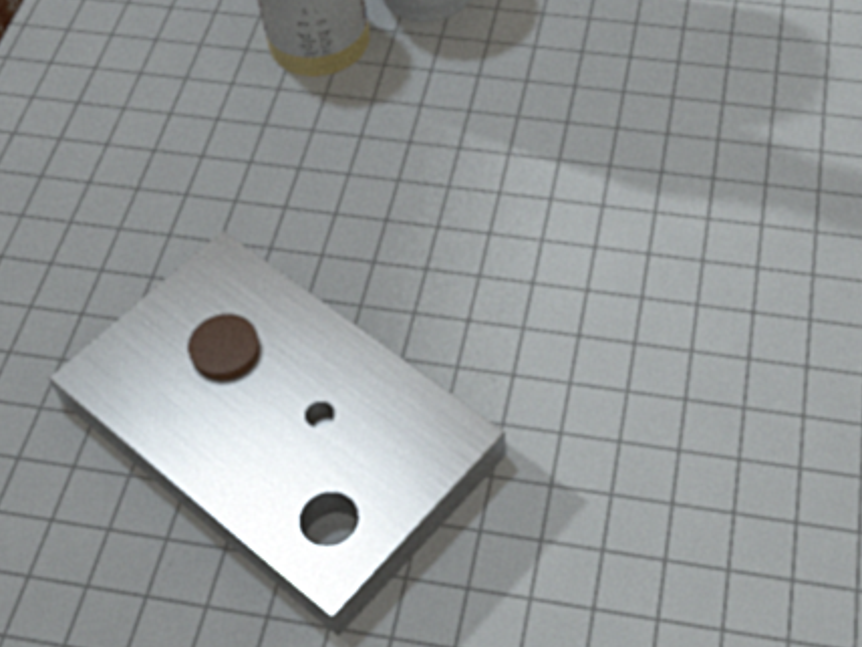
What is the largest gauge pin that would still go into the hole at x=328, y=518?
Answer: 27 millimetres
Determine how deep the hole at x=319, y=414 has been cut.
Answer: 11 millimetres
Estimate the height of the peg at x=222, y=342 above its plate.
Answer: 6 millimetres
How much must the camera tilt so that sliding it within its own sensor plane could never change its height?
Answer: 35 degrees
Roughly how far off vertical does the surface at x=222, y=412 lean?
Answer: 90 degrees
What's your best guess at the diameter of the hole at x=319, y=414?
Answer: 14 millimetres
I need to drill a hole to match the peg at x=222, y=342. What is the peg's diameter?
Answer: 33 millimetres
